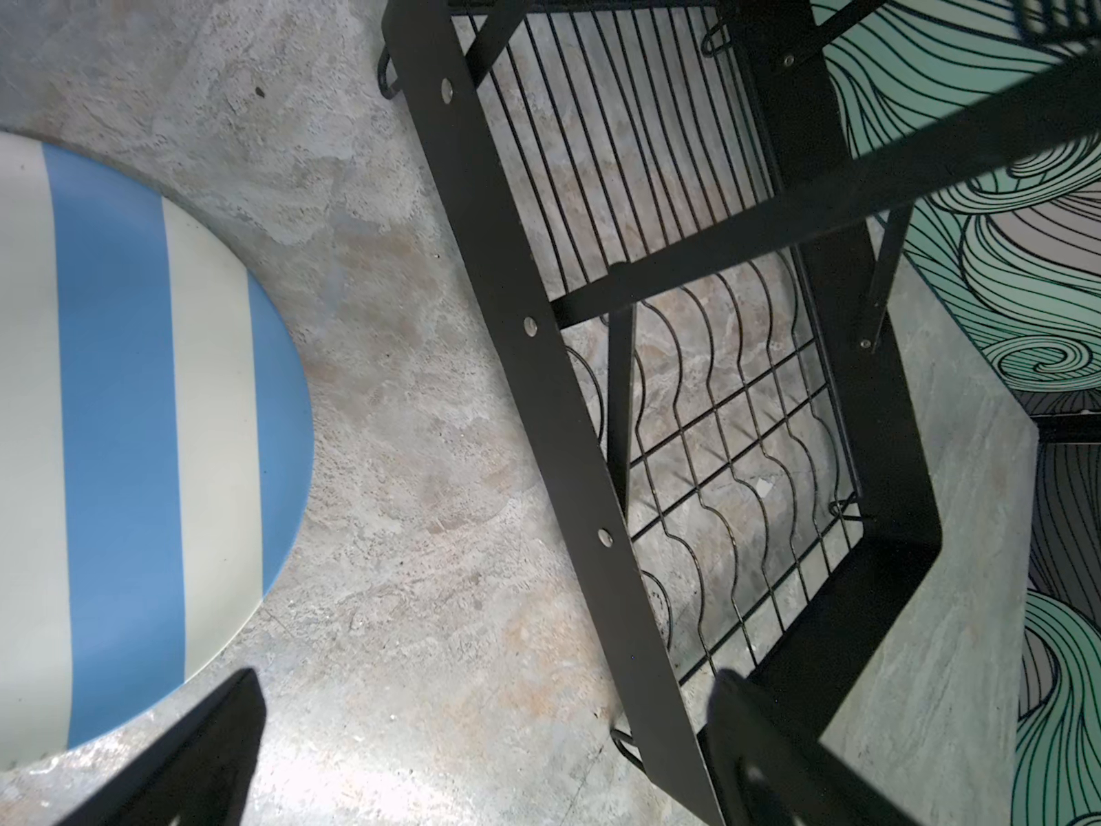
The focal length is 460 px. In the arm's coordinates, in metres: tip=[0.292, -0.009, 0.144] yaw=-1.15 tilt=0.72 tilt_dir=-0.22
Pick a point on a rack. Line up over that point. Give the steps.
Rack: pixel (548, 358)
Going straight down, the gripper lands at: (352, 561)
Error right in the picture ≈ 0.065 m
Error up in the picture ≈ 0.082 m
Picture right, in the arm's axes = (cos(yaw), sin(yaw)) = (cos(-1.15), sin(-1.15)) = (0.408, -0.913)
Picture up, in the arm's axes = (-sin(yaw), cos(yaw)) = (0.913, 0.408)
Move = error right · picture right + error up · picture up = 0.065 · (0.408, -0.913) + 0.082 · (0.913, 0.408) = (0.101, -0.026) m
Target = tip + move = (0.292, -0.009) + (0.101, -0.026) = (0.393, -0.035) m
Length of the move = √(0.101² + (-0.026)²) = 0.104 m
Lined up before the move (within 0.02 m)? 0.104 ≥ 0.02, so no
